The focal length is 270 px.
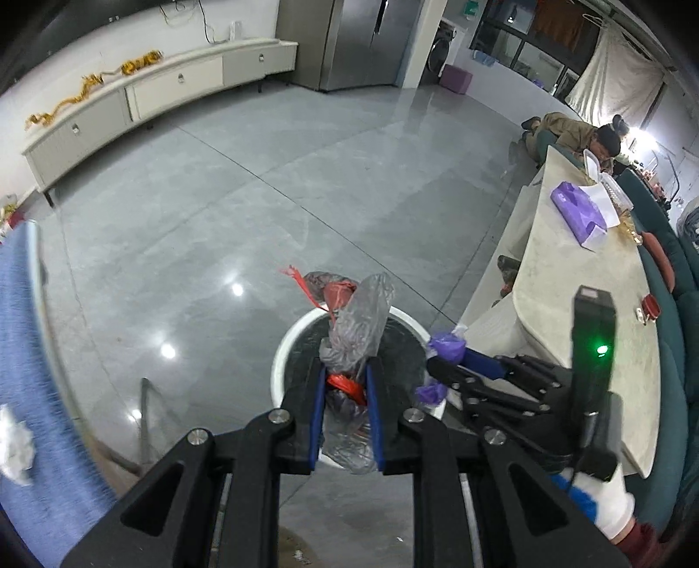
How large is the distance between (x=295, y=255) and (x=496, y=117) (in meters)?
3.19

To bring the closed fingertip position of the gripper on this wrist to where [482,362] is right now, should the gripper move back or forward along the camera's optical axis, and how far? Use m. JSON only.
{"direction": "forward", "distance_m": 0.076}

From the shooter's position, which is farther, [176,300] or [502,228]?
[502,228]

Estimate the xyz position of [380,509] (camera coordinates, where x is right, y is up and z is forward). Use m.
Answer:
(0.079, -0.483, 0.457)

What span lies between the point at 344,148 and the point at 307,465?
1.27m

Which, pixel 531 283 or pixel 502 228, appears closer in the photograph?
pixel 531 283

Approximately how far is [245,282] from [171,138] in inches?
41.79

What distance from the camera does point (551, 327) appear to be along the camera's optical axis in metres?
0.26

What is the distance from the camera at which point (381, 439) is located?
2.93 inches

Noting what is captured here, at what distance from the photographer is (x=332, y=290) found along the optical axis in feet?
0.47

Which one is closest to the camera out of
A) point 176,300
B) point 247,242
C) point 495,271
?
point 176,300

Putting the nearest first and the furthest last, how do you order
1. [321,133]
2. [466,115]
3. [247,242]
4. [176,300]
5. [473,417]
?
[473,417] → [176,300] → [247,242] → [321,133] → [466,115]

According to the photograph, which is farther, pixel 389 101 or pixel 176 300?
pixel 389 101

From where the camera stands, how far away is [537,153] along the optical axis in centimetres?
164.5

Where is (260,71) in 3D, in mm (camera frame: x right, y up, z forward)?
(-559, 1466, 1236)

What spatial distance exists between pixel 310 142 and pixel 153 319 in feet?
3.25

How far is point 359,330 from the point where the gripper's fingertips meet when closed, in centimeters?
2.1

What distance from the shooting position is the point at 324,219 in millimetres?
847

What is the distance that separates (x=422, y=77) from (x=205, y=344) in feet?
10.35

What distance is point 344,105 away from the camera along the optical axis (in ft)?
4.69

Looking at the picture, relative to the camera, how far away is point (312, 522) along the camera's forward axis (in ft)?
1.38

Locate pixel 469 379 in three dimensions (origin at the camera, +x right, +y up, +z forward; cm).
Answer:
(9.3, -6.4, 18.0)

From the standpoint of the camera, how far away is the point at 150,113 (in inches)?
35.96

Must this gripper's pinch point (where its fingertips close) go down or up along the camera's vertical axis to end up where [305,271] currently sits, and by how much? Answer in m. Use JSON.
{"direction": "up", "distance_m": 0.097}

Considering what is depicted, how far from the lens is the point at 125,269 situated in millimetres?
625

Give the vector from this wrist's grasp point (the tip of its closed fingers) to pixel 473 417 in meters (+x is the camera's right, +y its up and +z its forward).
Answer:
(0.082, -0.044, 0.015)

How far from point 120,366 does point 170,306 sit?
0.732 ft
